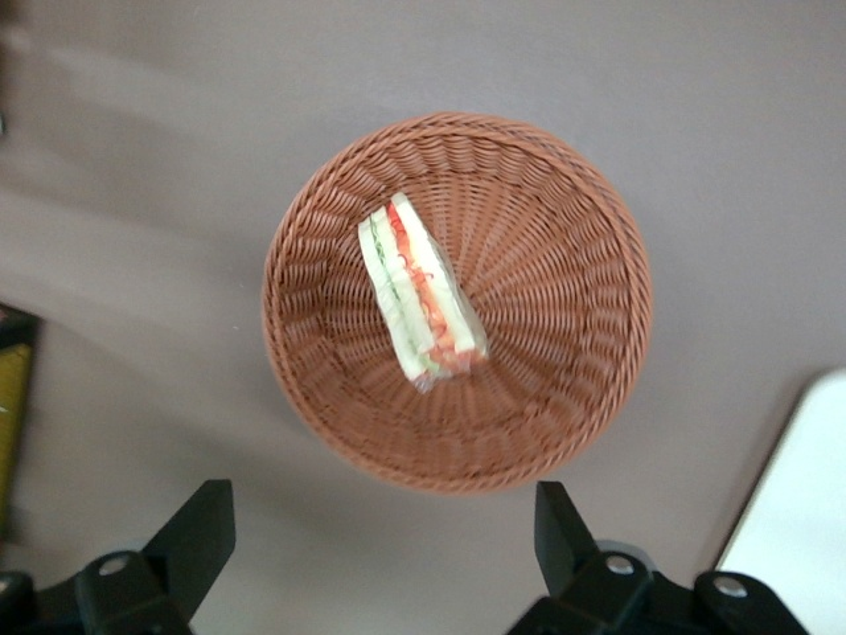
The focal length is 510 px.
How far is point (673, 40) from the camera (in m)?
0.39
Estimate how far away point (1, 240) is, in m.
0.45
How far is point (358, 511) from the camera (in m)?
0.49
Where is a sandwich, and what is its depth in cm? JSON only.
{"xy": [419, 293], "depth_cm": 34.1}
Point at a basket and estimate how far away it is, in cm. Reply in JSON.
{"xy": [569, 265], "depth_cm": 41.6}
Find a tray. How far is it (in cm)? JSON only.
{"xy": [799, 515], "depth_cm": 46.9}
